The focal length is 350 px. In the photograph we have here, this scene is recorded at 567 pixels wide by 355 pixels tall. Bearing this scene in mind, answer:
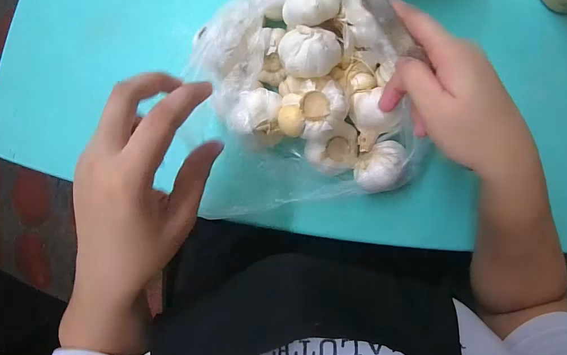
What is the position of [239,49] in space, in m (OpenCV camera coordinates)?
(-0.038, -0.107, 0.278)

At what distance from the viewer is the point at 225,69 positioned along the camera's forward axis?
0.278 metres

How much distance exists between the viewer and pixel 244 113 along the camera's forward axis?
27.0 cm

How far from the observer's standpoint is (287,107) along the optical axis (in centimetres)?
26.7

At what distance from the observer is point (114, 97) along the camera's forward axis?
0.592ft

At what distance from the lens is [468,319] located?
0.818 ft

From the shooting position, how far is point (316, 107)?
0.262m

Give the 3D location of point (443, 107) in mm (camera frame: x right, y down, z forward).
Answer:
(95, -40, 190)

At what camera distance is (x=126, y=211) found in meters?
0.176

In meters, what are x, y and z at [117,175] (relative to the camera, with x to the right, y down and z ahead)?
(-0.088, 0.001, 0.170)

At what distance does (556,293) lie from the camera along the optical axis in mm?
249

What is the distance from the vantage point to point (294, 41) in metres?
0.263
